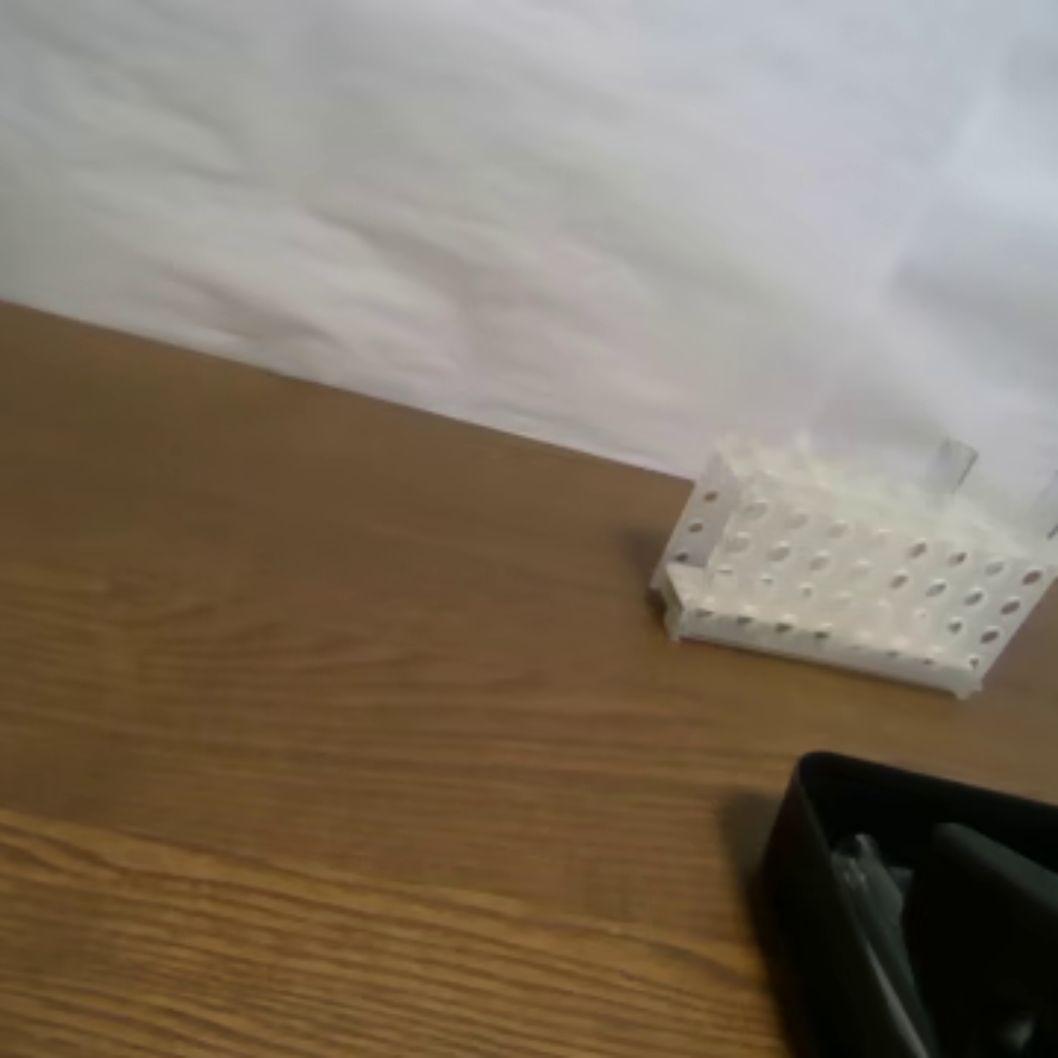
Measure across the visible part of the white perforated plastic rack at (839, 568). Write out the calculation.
Physical size ≈ 18.7 cm
Opposite edges: (685, 512), (1048, 587)
Size in pixels = √((1048 - 685)² + (587 - 512)²) = 371 px
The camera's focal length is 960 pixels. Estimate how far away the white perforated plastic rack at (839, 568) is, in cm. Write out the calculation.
Depth = focal length · physical size / size in pixels = 960 · 18.7 / 371 = 48.4 cm
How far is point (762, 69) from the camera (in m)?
0.54
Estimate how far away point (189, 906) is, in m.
0.28
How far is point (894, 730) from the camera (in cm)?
47.0
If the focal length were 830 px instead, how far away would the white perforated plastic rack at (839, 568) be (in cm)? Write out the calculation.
Depth = focal length · physical size / size in pixels = 830 · 18.7 / 371 = 41.8 cm
